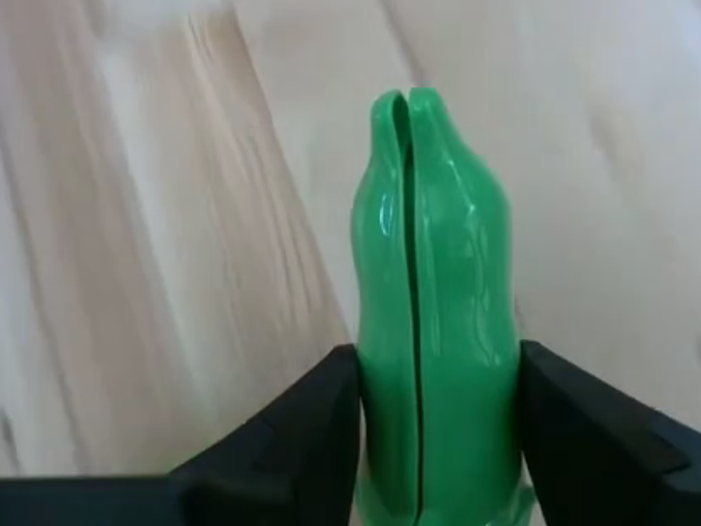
Between the green pod at pixel (434, 286) and the point at (140, 296), the distance is ten centimetres.
Of the point at (530, 152) and the green pod at pixel (434, 286), the one nearer the lens is the green pod at pixel (434, 286).
The range from the camera to the point at (140, 296) is sixteen centimetres.
Along the camera's viewing axis, the point at (83, 143) is seventeen centimetres out.
The distance between the lens and the point at (548, 118) is sixteen centimetres.
From the camera's viewpoint, the farther of the point at (448, 157) and the point at (353, 94) is the point at (353, 94).
From the point at (68, 189) to the point at (448, 157) it is twelve centimetres.
Looking through the camera, the point at (68, 189) is about sixteen centimetres away.
